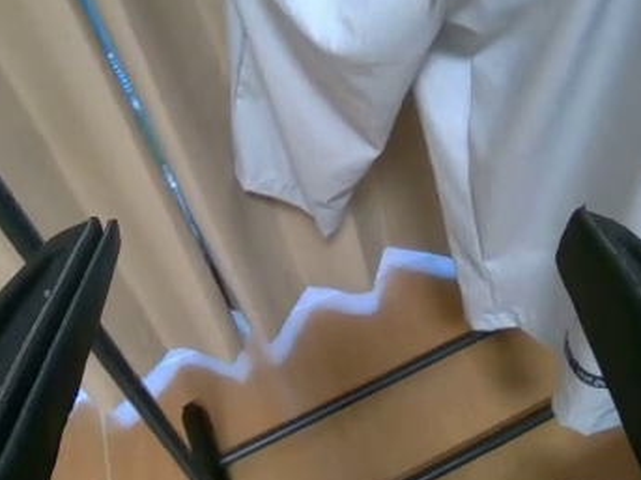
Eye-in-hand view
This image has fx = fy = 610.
I want to know how far the surface at (x=114, y=0) is from the camera. (in centimeters)
=> 61.7
Checking: how far is the surface at (x=131, y=161) from the surface at (x=114, y=0)? (in centimeters)
=> 19.2
Guess how far the surface at (x=378, y=64) is from the lens. (in centimeters)
=> 50.4
